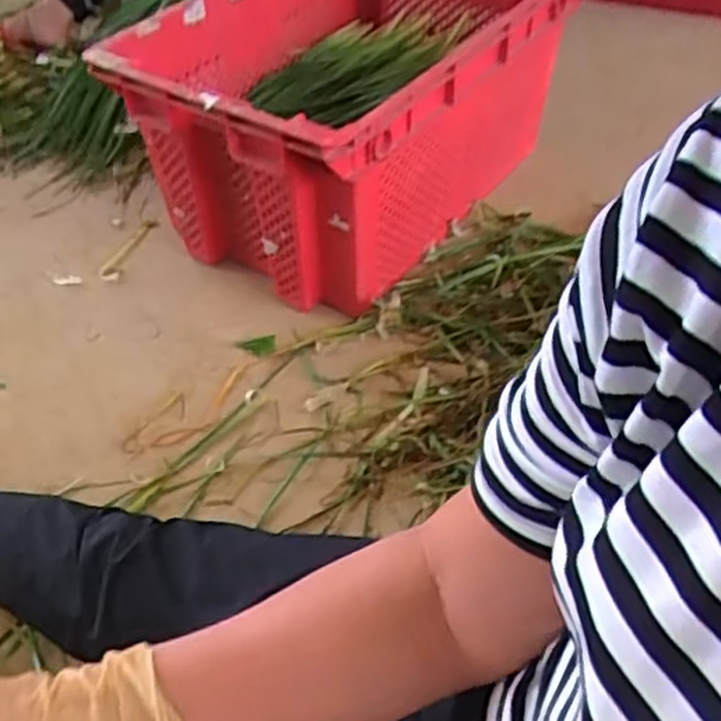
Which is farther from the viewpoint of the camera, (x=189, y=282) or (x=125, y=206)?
(x=125, y=206)

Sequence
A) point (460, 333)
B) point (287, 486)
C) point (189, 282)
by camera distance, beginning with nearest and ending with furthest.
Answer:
point (287, 486), point (460, 333), point (189, 282)

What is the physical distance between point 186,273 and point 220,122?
291 millimetres

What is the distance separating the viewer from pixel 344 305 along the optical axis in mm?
1061

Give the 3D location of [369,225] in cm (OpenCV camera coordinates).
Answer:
(1.1, -17.0, 98.1)

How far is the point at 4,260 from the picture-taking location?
1.141 meters

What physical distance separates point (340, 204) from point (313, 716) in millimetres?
650

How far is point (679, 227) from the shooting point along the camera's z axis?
0.239 meters

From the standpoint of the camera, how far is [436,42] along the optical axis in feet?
4.059

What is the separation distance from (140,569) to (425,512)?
0.368 metres

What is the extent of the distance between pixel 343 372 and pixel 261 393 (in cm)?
10.8

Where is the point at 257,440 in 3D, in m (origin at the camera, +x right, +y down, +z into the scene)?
(-0.123, 0.096, 0.930)

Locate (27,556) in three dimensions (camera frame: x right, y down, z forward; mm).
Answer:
(-287, 169, 662)

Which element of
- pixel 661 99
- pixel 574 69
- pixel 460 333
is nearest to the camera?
pixel 460 333

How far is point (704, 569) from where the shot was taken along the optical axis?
9.07 inches

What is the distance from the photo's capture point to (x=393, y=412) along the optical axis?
0.954m

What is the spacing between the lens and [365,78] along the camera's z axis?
3.809ft

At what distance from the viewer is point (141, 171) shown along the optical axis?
1.330 meters

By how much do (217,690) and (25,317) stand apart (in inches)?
32.88

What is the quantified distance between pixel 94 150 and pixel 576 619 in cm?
126.7

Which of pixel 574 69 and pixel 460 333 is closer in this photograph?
pixel 460 333

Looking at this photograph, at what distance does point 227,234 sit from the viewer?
1090mm
